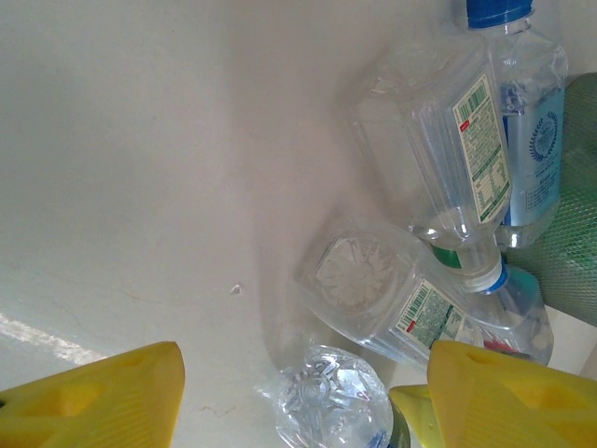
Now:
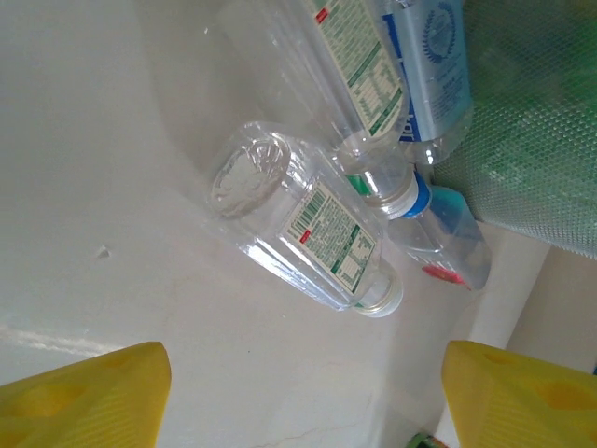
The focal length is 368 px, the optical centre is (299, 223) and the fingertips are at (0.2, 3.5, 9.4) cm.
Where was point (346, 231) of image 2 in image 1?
[442, 312]
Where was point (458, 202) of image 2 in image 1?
[532, 284]
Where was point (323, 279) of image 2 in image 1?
[421, 356]
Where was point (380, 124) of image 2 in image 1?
[489, 212]
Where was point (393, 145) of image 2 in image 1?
[493, 229]
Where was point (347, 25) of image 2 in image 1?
[480, 132]
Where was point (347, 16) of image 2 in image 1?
[482, 125]
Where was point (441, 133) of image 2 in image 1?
[531, 221]
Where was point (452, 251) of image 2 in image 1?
[521, 331]
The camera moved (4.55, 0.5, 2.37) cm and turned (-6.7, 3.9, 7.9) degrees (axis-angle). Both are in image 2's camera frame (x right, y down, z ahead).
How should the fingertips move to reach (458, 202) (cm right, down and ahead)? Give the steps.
Same point in image 1: (532, 284)
Lens distortion: small
Corrected for the turn = (532, 284) rotated by (6.7, -3.9, -7.9) degrees = (500, 210)
Disparity in x = 500 - 458 = 42 px
Pixels from centre = 500 - 299 = 201 px
Depth = (focal length * move right - pixels from centre * move ahead) / disparity = (368 * 4.55 - 201 * 2.37) / 42 = (1674.4 - 476.37) / 42 = 1198.03 / 42 = 28.5 cm
Right of the camera = (x - centre x) * depth / focal length = (458 - 299) * 28.5 / 368 = 12.3 cm
Down from the camera = (y - centre y) * depth / focal length = (202 - 223) * 28.5 / 368 = -1.6 cm
From the fingertips = (right, down, depth) - fingertips = (12.3, -1.6, 28.5) - (0.2, 3.5, 9.4) = (12.1, -5.1, 19.1) cm
Would the fingertips close on that exact spot? no
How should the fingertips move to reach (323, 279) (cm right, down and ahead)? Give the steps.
Same point in image 1: (421, 356)
Lens distortion: small
Corrected for the turn = (421, 356) rotated by (6.7, -3.9, -7.9) degrees = (404, 292)
Disparity in x = 404 - 323 = 81 px
Pixels from centre = 404 - 299 = 105 px
Depth = (focal length * move right - pixels from centre * move ahead) / disparity = (368 * 4.55 - 105 * 2.37) / 81 = (1674.4 - 248.85) / 81 = 1425.55 / 81 = 17.6 cm
Right of the camera = (x - centre x) * depth / focal length = (323 - 299) * 17.6 / 368 = 1.1 cm
Down from the camera = (y - centre y) * depth / focal length = (279 - 223) * 17.6 / 368 = 2.7 cm
From the fingertips = (right, down, depth) - fingertips = (1.1, 2.7, 17.6) - (0.2, 3.5, 9.4) = (0.9, -0.8, 8.2) cm
Would the fingertips close on that exact spot? no
